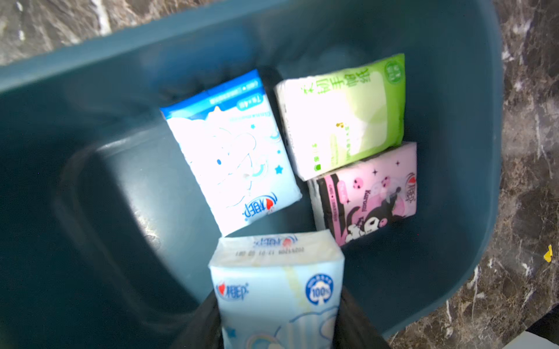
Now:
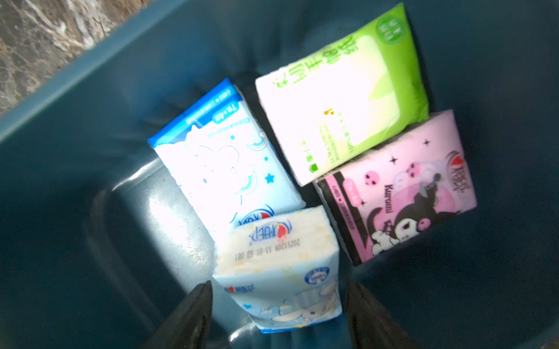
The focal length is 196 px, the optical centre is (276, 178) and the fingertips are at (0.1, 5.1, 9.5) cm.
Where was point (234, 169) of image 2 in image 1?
[249, 156]
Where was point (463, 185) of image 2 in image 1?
[411, 198]
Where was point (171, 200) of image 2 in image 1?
[164, 172]
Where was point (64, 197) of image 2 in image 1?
[40, 150]
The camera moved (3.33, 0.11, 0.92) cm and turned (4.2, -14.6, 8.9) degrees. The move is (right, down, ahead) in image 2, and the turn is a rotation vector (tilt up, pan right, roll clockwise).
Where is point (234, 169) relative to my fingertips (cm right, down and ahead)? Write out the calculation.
In image 1: (249, 156)
Lens distortion: small
Corrected for the turn = (249, 156) rotated by (-4.2, 14.6, -8.9) degrees = (297, 171)
Disparity in x = 297 - 234 = 63 px
Pixels from centre = 297 - 276 = 21 px
Depth = (focal length · move right - pixels from centre · move ahead) / disparity = (196 · 3.33 - 21 · 0.92) / 63 = (652.68 - 19.32) / 63 = 633.36 / 63 = 10.1 cm
Right of the camera = (x - centre x) · depth / focal length = (234 - 276) · 10.1 / 196 = -2.2 cm
Down from the camera = (y - centre y) · depth / focal length = (169 - 178) · 10.1 / 196 = -0.5 cm
Offset = (right, down, depth) - fingertips = (-2.2, -0.5, 10.1) - (0.1, 5.1, 9.5) = (-2.3, -5.6, 0.6) cm
Between the fingers? no
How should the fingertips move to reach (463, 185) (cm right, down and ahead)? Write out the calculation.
In image 1: (411, 198)
Lens distortion: small
Corrected for the turn = (411, 198) rotated by (-4.2, 14.6, -8.9) degrees = (508, 188)
Disparity in x = 508 - 463 = 45 px
Pixels from centre = 508 - 276 = 232 px
Depth = (focal length · move right - pixels from centre · move ahead) / disparity = (196 · 3.33 - 232 · 0.92) / 45 = (652.68 - 213.44) / 45 = 439.24 / 45 = 9.8 cm
Right of the camera = (x - centre x) · depth / focal length = (463 - 276) · 9.8 / 196 = 9.4 cm
Down from the camera = (y - centre y) · depth / focal length = (185 - 178) · 9.8 / 196 = 0.4 cm
Offset = (right, down, depth) - fingertips = (9.4, 0.4, 9.8) - (0.1, 5.1, 9.5) = (9.3, -4.7, 0.3) cm
Between the fingers? no
